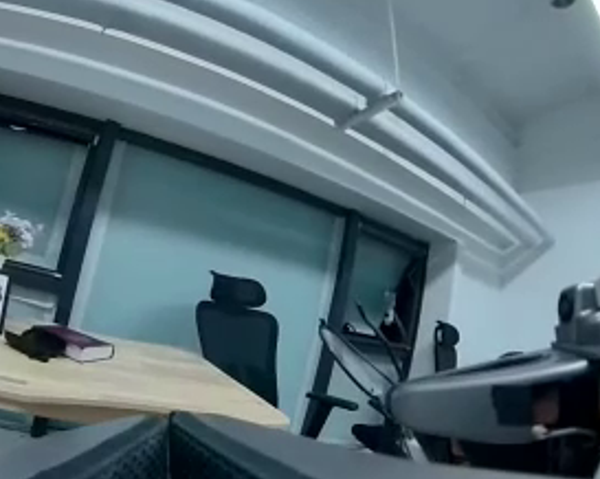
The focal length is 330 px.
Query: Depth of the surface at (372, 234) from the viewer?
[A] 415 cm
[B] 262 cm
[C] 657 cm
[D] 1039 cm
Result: B
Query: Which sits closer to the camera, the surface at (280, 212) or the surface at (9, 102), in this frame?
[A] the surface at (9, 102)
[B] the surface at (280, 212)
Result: A
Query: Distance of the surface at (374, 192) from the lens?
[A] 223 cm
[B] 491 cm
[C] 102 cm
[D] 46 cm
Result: A
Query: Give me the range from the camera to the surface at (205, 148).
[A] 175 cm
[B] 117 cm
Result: A
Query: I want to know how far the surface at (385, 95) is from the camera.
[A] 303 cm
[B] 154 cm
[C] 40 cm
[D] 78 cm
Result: B
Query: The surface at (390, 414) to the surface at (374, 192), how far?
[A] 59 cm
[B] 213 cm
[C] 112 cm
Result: B
